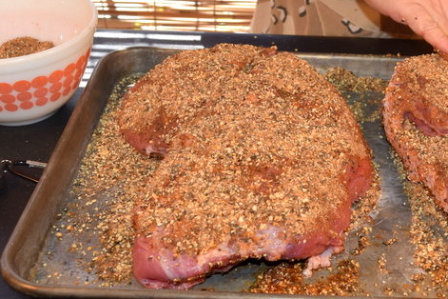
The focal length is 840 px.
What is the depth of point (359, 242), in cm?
62.5
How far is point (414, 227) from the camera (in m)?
0.639
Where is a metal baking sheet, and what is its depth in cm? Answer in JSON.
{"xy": [385, 228], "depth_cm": 63.8}
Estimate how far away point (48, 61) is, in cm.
69.8
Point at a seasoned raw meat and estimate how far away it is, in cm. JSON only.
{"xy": [241, 164], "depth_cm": 62.9}
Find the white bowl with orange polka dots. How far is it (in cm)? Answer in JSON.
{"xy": [1, 24], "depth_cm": 78.4}
